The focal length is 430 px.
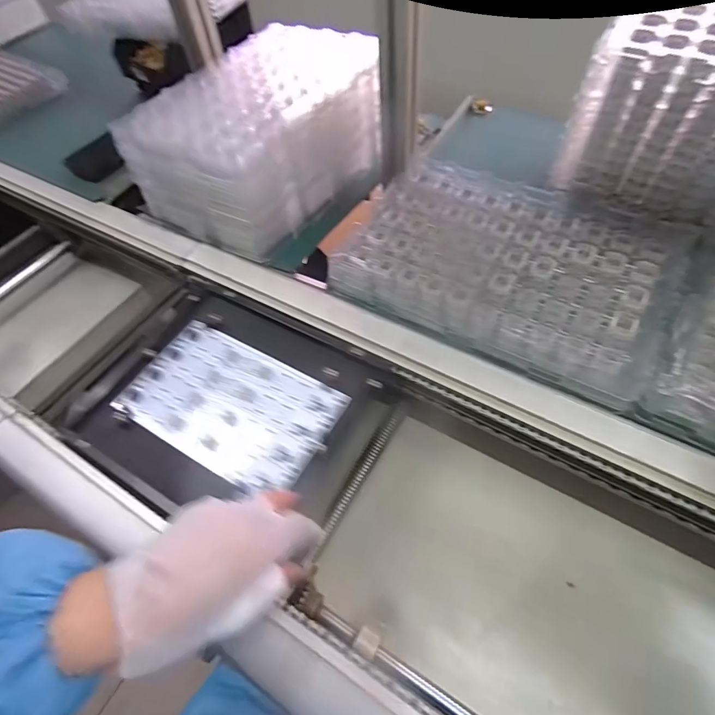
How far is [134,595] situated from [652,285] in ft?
1.636

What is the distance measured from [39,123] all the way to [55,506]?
34.42 inches

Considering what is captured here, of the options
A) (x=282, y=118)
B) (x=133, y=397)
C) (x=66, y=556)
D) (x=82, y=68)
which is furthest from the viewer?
(x=82, y=68)

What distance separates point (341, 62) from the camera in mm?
586

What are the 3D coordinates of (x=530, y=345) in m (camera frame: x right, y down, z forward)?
(0.171, -0.012, 0.424)

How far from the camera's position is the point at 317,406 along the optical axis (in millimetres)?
435

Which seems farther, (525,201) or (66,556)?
(525,201)

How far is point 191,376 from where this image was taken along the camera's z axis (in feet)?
1.530

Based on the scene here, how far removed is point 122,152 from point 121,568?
0.503 m

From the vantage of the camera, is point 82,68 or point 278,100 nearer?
point 278,100

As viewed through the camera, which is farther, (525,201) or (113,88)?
(113,88)

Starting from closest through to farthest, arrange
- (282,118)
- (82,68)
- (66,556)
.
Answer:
(66,556)
(282,118)
(82,68)

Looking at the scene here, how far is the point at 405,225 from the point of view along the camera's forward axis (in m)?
0.510

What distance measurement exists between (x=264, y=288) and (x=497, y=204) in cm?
29.5

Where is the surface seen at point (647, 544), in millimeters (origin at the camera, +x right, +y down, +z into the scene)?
(302, 195, 446)

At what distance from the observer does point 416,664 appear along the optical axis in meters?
0.392

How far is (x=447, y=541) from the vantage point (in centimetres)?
44.4

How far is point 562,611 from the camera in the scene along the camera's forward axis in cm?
41.4

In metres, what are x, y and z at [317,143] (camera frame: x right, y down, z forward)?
(-0.051, -0.279, 0.558)

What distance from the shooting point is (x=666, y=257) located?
43.4cm

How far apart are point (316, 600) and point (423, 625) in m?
0.106

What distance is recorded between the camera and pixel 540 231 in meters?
0.472

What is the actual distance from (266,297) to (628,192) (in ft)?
1.491
